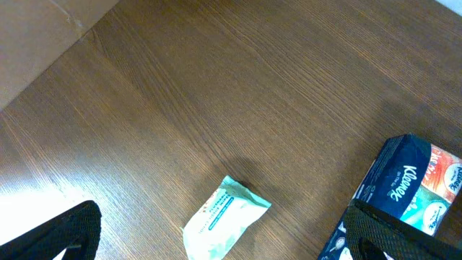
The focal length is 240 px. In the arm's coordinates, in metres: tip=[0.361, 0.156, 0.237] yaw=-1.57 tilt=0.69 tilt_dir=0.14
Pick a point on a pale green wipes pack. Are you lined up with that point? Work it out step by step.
Pale green wipes pack: at (233, 208)
Spot straight below the gripper: (248, 194)
Offset right in the picture: about -0.018 m
Offset up in the picture: about -0.017 m
Picture right, in the arm's axes = (cos(yaw), sin(yaw)) = (cos(-1.57), sin(-1.57)) = (0.001, -1.000)
Picture up, in the arm's axes = (-sin(yaw), cos(yaw)) = (1.000, 0.001)
Move = offset right * picture right + offset up * picture up = -0.018 * (0.001, -1.000) + (-0.017) * (1.000, 0.001) = (-0.017, 0.018) m
Goal = tip + move = (0.361, 0.156) + (-0.017, 0.018) = (0.344, 0.174) m
Length of the move = sqrt((-0.017)^2 + 0.018^2) = 0.025 m
Lined up (within 0.02 m)? 0.025 >= 0.02, so no
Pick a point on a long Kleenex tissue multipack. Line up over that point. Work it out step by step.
Long Kleenex tissue multipack: at (409, 186)
Spot straight below the gripper: (248, 194)
Offset right in the picture: about 0.180 m
Offset up in the picture: about 0.011 m
Picture right, in the arm's axes = (cos(yaw), sin(yaw)) = (cos(-1.57), sin(-1.57)) = (0.001, -1.000)
Picture up, in the arm's axes = (-sin(yaw), cos(yaw)) = (1.000, 0.001)
Move = offset right * picture right + offset up * picture up = 0.180 * (0.001, -1.000) + 0.011 * (1.000, 0.001) = (0.011, -0.180) m
Goal = tip + move = (0.361, 0.156) + (0.011, -0.180) = (0.372, -0.024) m
Length of the move = sqrt(0.011^2 + (-0.180)^2) = 0.180 m
Lined up to begin with (within 0.02 m)? 0.180 >= 0.02, so no
